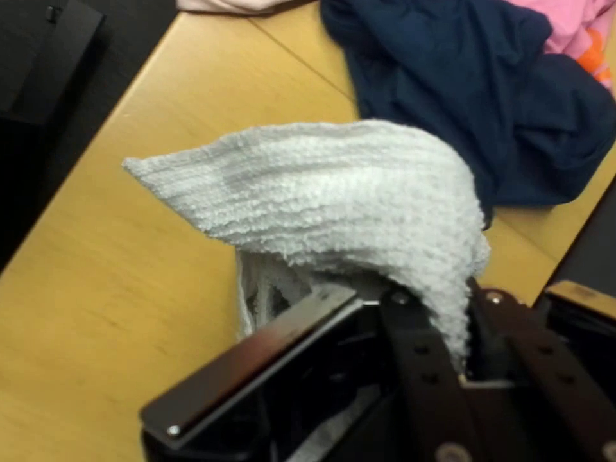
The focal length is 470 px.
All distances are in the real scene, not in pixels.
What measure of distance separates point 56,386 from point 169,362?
0.303ft

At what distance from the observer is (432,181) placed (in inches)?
5.37

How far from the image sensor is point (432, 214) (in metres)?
0.133

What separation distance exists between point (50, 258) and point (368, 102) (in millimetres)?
296

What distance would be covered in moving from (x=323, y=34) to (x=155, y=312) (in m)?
0.287

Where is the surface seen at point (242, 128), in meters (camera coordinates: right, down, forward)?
(-0.056, -0.090, 0.419)

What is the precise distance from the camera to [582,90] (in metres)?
0.395

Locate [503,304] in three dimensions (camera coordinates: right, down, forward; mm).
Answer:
(54, 20, 126)

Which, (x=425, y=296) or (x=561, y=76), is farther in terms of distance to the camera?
(x=561, y=76)

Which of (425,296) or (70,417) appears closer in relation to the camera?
(425,296)

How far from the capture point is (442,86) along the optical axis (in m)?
0.368

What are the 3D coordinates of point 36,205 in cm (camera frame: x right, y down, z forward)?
(-58.8, -5.5, 107.3)

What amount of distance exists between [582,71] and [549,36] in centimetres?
5.3

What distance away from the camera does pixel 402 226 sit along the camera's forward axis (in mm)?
131

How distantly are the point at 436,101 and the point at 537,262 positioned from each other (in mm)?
234

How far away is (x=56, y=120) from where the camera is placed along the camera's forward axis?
1054mm

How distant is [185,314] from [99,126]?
788 millimetres

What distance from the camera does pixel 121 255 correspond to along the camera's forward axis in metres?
0.416

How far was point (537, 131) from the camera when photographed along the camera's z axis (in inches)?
15.78

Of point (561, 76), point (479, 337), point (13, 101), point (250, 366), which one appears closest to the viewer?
point (250, 366)

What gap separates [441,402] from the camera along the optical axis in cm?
8.4

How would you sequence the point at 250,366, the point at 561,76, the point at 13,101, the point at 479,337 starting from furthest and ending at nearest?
the point at 13,101
the point at 561,76
the point at 479,337
the point at 250,366
